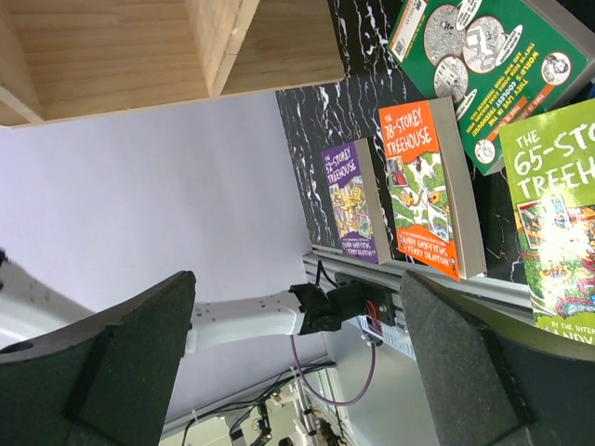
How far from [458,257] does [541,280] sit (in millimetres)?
105

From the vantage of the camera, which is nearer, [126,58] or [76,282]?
[126,58]

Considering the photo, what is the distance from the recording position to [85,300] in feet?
2.670

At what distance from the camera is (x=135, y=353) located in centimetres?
9.6

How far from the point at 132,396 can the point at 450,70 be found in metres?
0.375

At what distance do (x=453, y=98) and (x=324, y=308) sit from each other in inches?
15.91

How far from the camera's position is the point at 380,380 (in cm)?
73.8

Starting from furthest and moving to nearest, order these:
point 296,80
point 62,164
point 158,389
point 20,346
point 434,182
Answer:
point 62,164, point 296,80, point 434,182, point 158,389, point 20,346

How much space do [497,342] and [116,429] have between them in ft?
0.295

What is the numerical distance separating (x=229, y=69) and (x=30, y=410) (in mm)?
406

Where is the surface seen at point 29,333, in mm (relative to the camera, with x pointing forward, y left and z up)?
(414, 313, -122)

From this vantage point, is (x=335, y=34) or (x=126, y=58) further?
(x=335, y=34)

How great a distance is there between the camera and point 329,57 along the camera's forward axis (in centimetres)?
54.1

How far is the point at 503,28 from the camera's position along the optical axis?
0.290m

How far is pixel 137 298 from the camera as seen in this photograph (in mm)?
106

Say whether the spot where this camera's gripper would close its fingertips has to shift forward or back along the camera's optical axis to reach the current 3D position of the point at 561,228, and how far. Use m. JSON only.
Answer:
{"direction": "forward", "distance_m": 0.118}

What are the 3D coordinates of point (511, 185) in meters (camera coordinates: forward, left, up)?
(0.297, -0.173, 0.034)

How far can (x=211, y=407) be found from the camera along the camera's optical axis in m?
0.889

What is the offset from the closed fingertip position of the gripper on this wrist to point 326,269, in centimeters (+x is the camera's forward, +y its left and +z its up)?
(70.4, -6.2, -8.1)

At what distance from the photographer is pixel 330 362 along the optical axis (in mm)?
979

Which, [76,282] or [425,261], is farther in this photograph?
[76,282]

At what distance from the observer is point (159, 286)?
117 millimetres

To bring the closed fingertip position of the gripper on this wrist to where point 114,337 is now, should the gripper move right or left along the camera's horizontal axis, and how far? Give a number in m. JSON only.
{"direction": "left", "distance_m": 0.043}

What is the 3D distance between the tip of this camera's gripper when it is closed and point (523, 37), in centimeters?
27.2

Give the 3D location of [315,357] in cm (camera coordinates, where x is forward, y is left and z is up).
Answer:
(100.3, -4.0, -36.0)

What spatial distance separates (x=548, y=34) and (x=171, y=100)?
39.6 cm

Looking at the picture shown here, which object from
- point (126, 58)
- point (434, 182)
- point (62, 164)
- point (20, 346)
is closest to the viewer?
point (20, 346)
